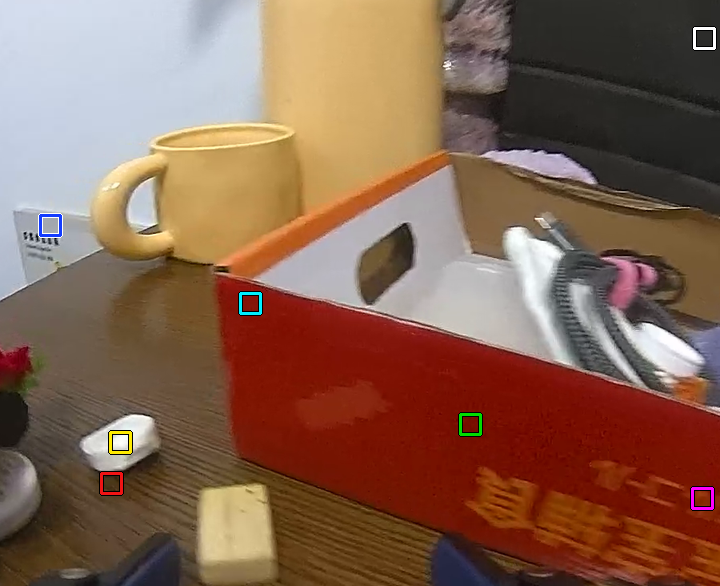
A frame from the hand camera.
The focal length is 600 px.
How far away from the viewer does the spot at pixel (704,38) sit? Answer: About 409 mm.
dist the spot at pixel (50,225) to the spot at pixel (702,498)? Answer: About 1170 mm.
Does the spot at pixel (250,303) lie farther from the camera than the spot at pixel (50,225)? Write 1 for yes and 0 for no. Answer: 0
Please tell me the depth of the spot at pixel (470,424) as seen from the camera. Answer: About 152 mm.
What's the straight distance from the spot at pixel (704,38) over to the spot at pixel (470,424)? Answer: About 447 mm.
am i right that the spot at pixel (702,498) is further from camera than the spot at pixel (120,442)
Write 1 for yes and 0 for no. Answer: 0
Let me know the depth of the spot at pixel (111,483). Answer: About 190 mm.
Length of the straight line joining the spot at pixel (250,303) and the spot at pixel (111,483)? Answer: About 86 mm.
